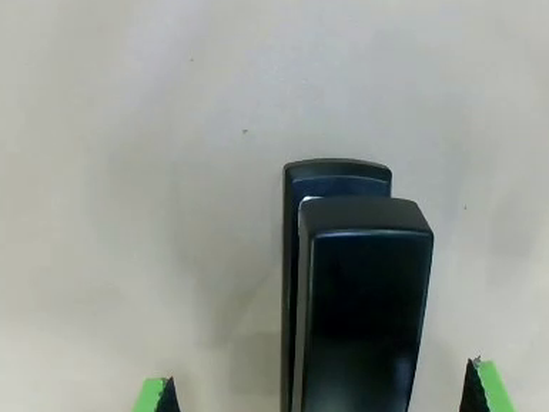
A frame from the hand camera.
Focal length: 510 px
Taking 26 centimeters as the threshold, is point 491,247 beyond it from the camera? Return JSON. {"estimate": false}
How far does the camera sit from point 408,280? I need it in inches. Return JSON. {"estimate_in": 4.2}
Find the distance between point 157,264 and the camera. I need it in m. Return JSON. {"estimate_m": 0.160}
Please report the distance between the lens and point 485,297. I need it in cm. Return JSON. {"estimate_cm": 16.6}
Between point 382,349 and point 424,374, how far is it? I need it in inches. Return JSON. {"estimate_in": 2.7}
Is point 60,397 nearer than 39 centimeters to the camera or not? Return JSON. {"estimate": true}
